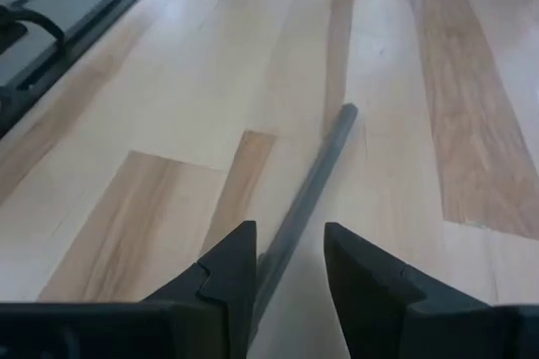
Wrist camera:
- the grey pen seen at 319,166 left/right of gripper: right
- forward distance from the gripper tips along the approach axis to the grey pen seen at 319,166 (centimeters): 3.8
